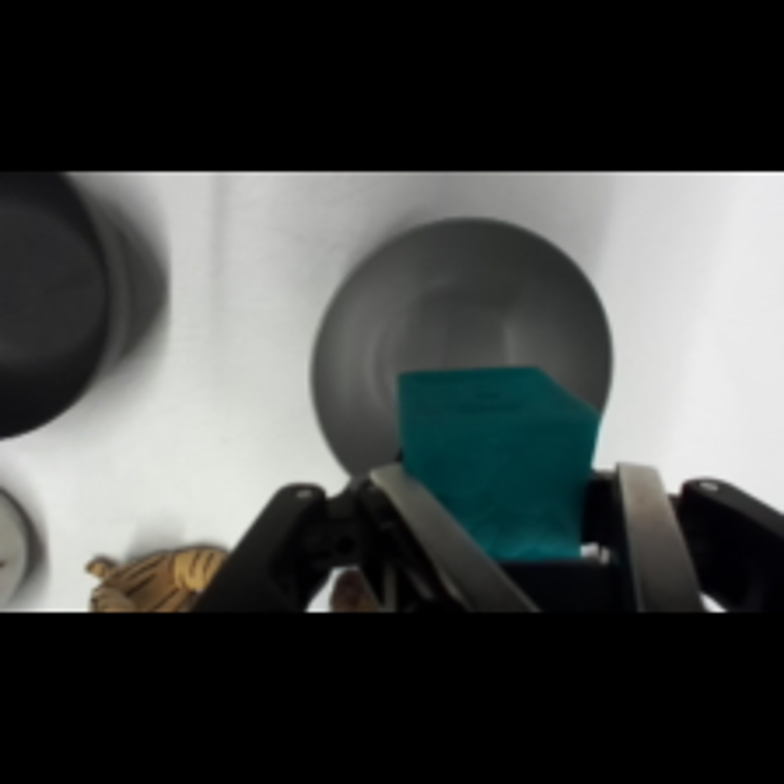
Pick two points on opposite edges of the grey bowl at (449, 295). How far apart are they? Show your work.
Physical span ≈ 16.5 cm
Opposite edges: (314, 371), (595, 297)
Span in the image = √((595 − 314)² + (371 − 297)²) = 291 px
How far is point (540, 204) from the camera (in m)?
0.282
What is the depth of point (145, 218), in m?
0.275
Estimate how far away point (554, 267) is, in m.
0.241
